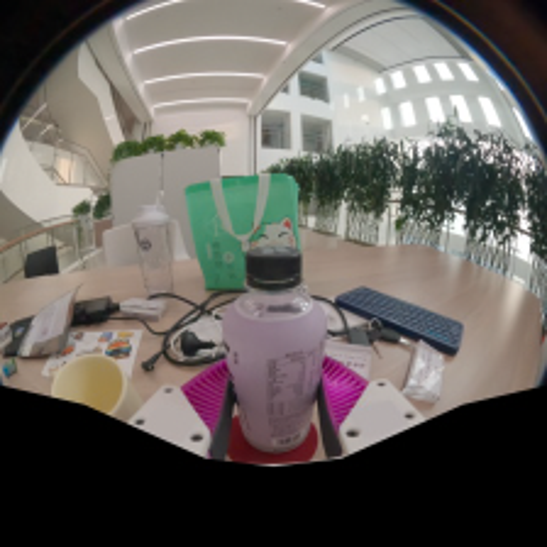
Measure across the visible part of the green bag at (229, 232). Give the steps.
True size ≈ 23.4 cm
Opposite edges: (193, 237), (295, 224)
Size in pixels = √((295 − 193)² + (237 − 224)²) = 103 px
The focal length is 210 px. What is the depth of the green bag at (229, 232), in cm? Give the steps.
Distance = focal length × true size ÷ size in pixels = 210 × 23.4 ÷ 103 = 47.7 cm
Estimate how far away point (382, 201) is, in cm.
251.0
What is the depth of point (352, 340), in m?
0.290
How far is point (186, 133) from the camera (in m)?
2.359
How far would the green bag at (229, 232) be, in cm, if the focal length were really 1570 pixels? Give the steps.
Distance = focal length × true size ÷ size in pixels = 1570 × 23.4 ÷ 103 = 356.7 cm
